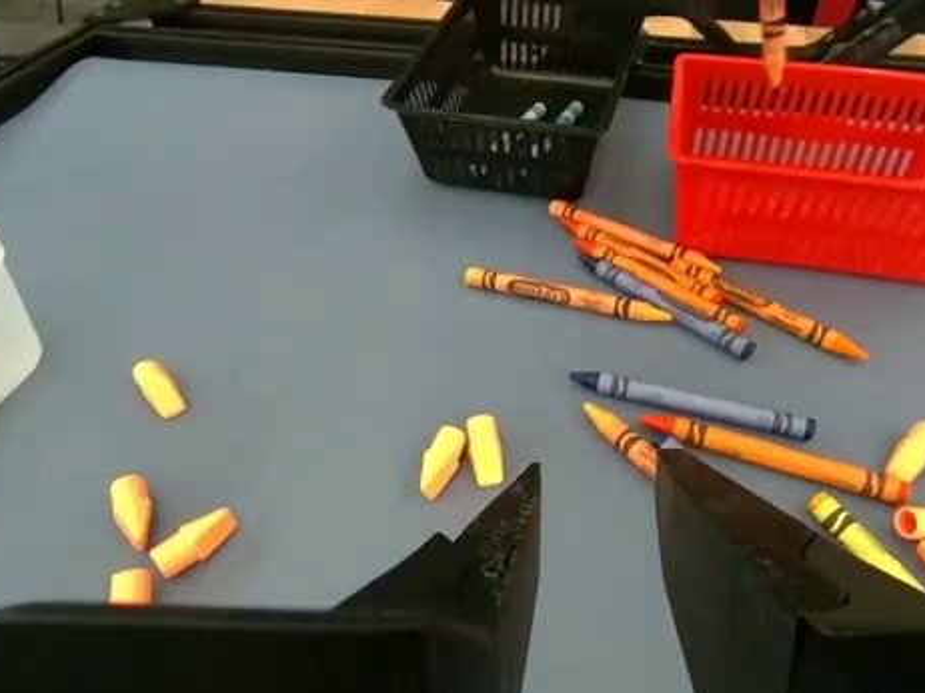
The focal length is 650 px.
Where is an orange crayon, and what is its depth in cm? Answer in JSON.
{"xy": [749, 449], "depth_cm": 22.6}
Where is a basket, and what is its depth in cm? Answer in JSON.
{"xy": [851, 211], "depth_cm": 27.4}
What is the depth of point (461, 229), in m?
0.33
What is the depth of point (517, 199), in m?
0.34
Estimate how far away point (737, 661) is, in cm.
7.2
